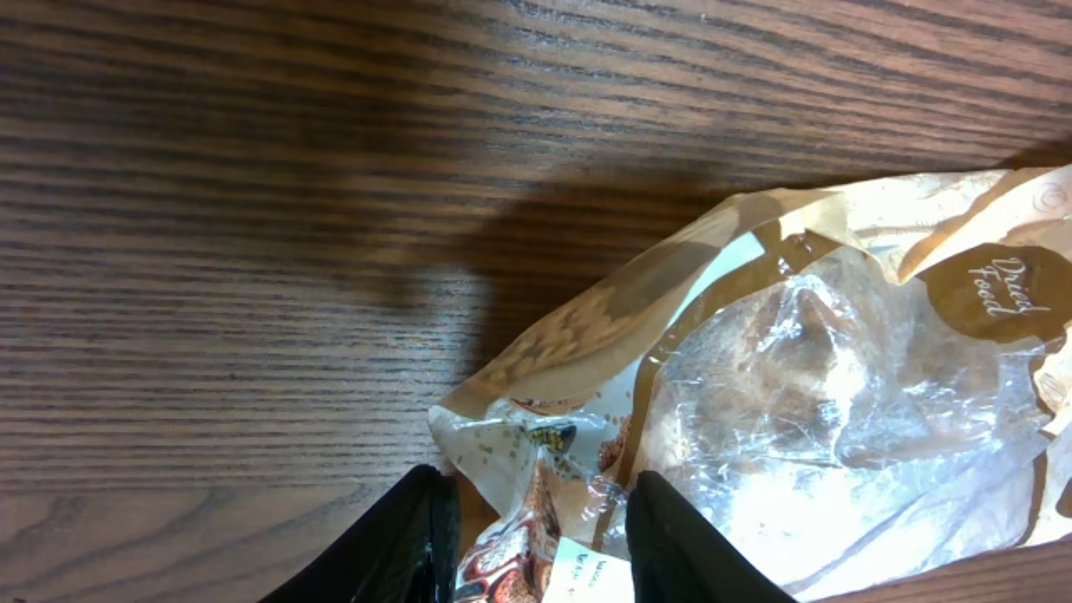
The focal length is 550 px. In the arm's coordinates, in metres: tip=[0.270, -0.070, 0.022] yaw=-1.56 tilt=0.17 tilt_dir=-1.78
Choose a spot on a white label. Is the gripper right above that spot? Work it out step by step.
White label: at (585, 577)
Going straight down, the gripper lands at: (532, 495)
Gap right in the image ~ 0.008 m
Gap up in the image ~ -0.011 m
Image right, in the arm's axes = (cos(yaw), sin(yaw)) = (cos(-1.56), sin(-1.56)) = (0.011, -1.000)
Image up, in the arm's axes = (-sin(yaw), cos(yaw)) = (1.000, 0.011)
Move = gap right * image right + gap up * image up = 0.008 * (0.011, -1.000) + (-0.011) * (1.000, 0.011) = (-0.011, -0.008) m
Target = tip + move = (0.270, -0.070) + (-0.011, -0.008) = (0.259, -0.078) m
Distance to move = sqrt((-0.011)**2 + (-0.008)**2) = 0.014 m
Lined up (within 0.02 m)? 0.014 < 0.02, so yes
